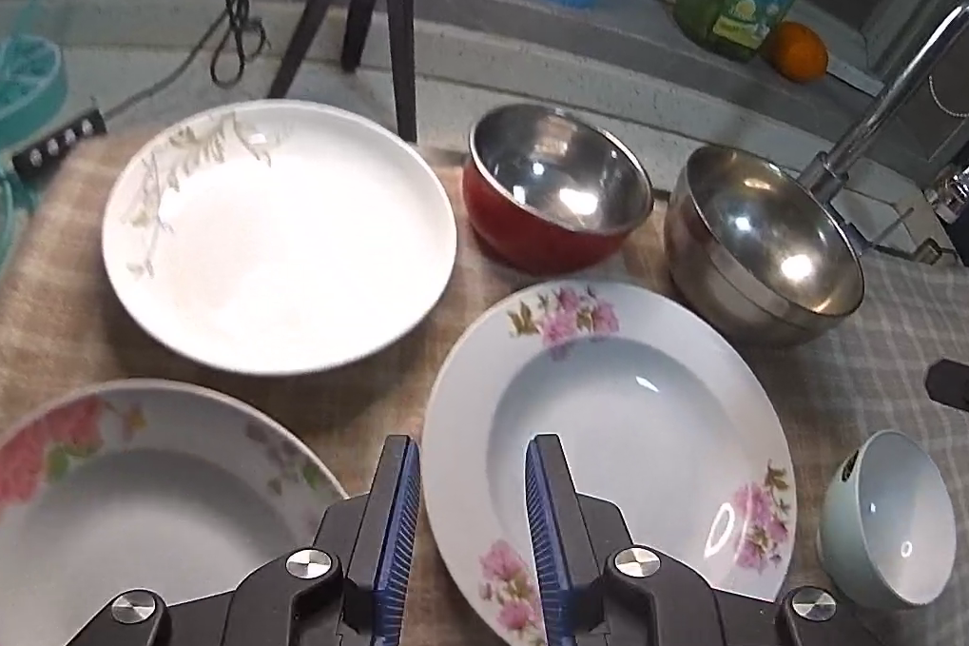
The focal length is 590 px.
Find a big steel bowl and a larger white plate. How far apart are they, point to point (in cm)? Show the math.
Big steel bowl: pixel (555, 194), depth: about 36.1 cm
Larger white plate: pixel (270, 238), depth: about 30.2 cm
Difference across the image: about 16.4 cm
Depth difference = 36.1 - 30.2 = 5.9 cm
Straight-line distance = sqrt(difference across the image^2 + depth difference^2) = sqrt(16.4^2 + 5.9^2) = 17.4 cm
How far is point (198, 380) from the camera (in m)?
0.246
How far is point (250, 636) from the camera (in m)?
0.062
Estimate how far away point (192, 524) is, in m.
0.209
